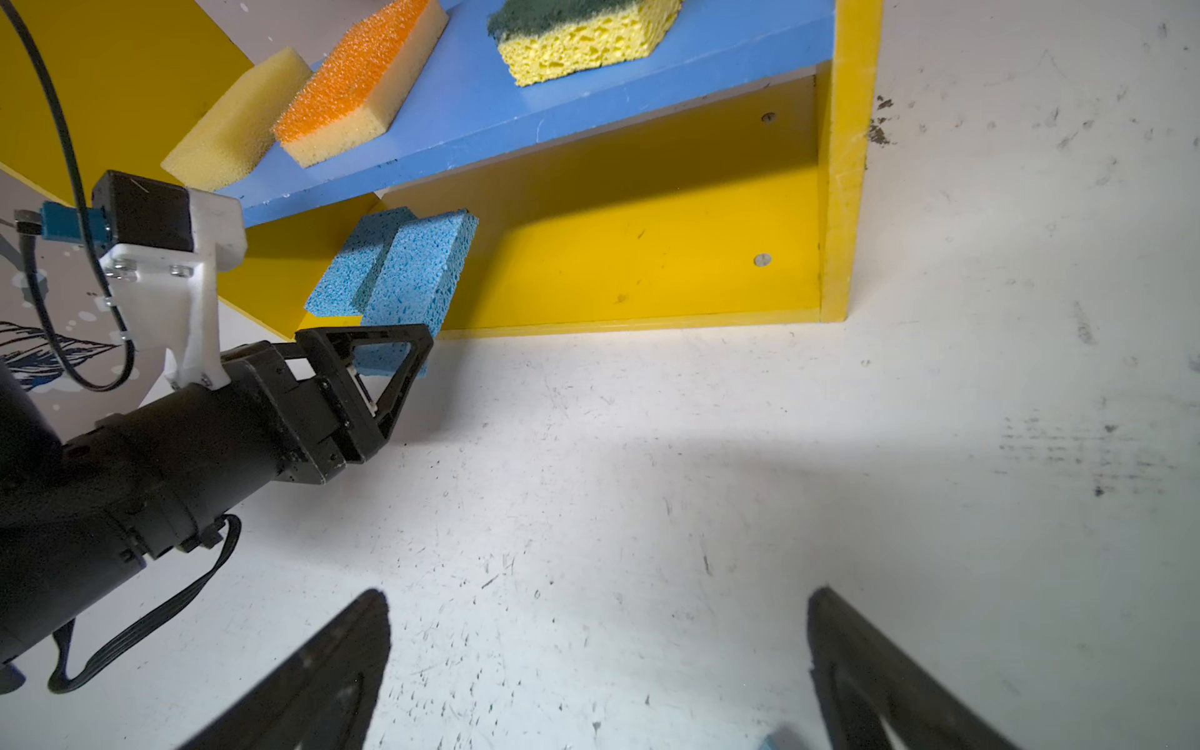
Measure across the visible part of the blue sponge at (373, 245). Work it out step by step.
Physical size: about 12.6 cm
Edges: (329, 316), (397, 208)
Size in the image = sqrt((397 - 329)^2 + (316 - 208)^2) = 128 px
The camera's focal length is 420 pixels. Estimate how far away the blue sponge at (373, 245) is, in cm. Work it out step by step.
Distance from the camera = focal length * physical size / size in the image = 420 * 12.6 / 128 = 41.3 cm
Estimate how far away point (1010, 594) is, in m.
0.155
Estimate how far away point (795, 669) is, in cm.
16.9
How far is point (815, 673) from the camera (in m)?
0.093
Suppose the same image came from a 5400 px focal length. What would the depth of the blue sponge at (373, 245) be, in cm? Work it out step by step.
Distance from the camera = focal length * physical size / size in the image = 5400 * 12.6 / 128 = 531.6 cm
